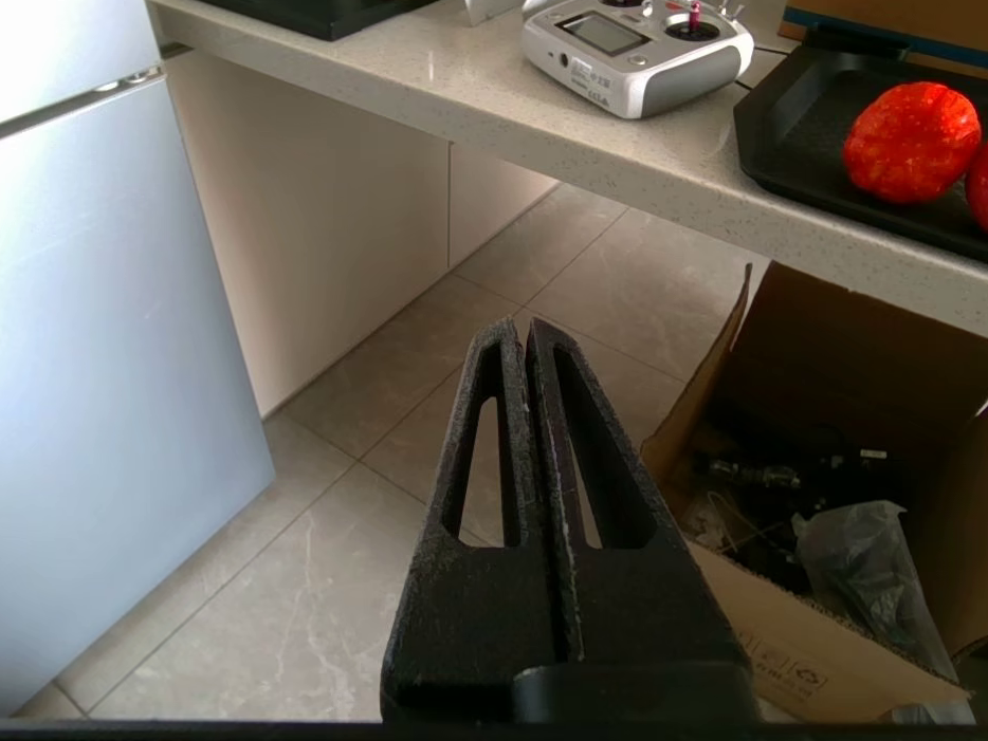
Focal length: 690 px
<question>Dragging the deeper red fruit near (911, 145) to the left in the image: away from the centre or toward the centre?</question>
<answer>toward the centre</answer>
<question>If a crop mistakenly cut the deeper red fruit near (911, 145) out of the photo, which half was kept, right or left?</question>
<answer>left</answer>
